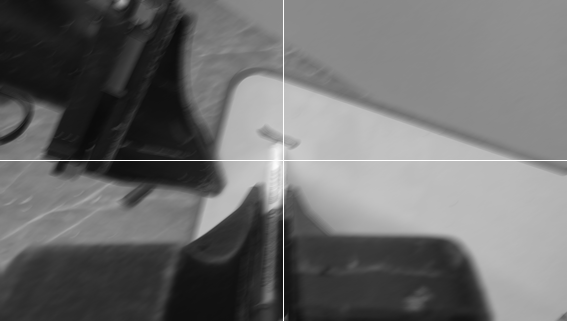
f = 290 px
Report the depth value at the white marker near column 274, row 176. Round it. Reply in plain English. 16 cm.
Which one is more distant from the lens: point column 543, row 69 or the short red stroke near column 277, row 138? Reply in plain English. That would be point column 543, row 69.
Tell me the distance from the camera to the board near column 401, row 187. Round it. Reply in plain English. Estimated at 23 cm.
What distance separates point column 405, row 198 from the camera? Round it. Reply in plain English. Close to 24 cm.
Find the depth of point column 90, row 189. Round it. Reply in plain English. Its depth is about 35 cm.
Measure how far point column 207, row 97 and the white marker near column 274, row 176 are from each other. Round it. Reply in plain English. It comes to 36 cm.
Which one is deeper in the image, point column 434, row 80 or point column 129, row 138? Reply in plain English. The farther one is point column 434, row 80.
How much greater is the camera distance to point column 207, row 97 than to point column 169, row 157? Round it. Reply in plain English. 29 cm farther.
